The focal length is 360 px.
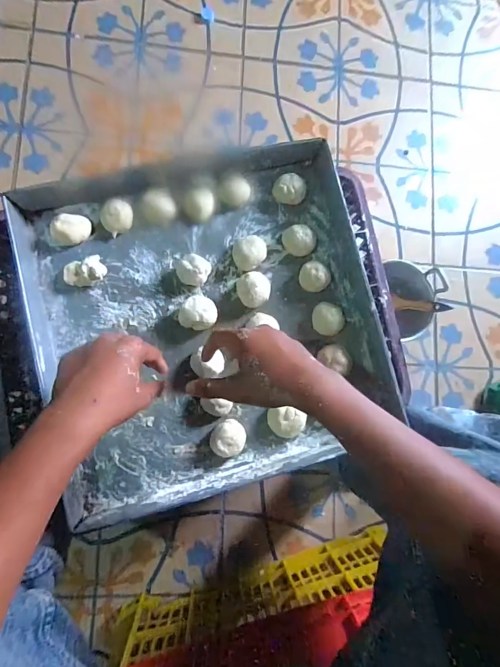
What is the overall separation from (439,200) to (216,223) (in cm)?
67.6

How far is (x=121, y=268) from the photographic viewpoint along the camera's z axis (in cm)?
52.4

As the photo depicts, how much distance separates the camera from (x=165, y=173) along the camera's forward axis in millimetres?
550

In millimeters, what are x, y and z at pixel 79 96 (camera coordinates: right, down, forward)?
(-401, -557, 839)

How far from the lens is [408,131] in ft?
3.031

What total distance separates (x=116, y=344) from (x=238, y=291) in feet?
0.738

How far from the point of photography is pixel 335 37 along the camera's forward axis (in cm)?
93.2

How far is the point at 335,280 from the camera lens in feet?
1.858

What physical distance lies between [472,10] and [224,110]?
79.9 centimetres

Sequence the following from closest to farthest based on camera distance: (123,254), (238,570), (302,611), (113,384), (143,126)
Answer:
(113,384) → (123,254) → (302,611) → (238,570) → (143,126)

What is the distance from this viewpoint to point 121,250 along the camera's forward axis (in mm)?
530

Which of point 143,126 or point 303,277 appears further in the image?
point 143,126

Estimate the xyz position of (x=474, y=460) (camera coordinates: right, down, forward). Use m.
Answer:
(0.246, 0.139, 0.390)

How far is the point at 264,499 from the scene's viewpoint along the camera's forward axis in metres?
0.783

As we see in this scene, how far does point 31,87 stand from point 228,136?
1.516ft

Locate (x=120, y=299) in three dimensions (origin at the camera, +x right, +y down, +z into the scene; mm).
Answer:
(-189, -49, 520)

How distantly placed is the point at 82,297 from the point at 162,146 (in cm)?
50.5

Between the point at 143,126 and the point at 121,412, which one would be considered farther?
the point at 143,126

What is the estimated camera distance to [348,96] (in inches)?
36.24

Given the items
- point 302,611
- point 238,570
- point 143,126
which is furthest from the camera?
point 143,126

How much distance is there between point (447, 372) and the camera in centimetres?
86.5

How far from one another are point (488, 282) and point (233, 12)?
3.081ft

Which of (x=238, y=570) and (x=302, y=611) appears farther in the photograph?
(x=238, y=570)
